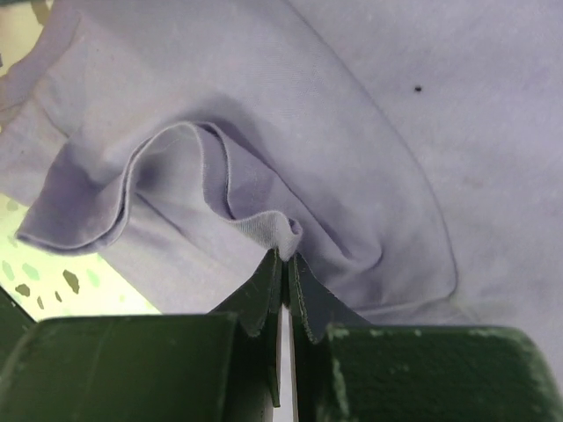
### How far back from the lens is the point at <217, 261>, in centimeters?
approx. 18.6 centimeters

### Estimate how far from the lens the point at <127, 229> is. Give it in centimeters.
approx. 20.3 centimeters

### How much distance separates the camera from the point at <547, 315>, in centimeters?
approx. 13.5 centimeters

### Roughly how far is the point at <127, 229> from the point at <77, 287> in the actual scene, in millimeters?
approx. 90 millimeters

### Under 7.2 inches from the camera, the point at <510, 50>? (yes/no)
yes

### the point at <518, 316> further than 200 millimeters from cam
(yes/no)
no

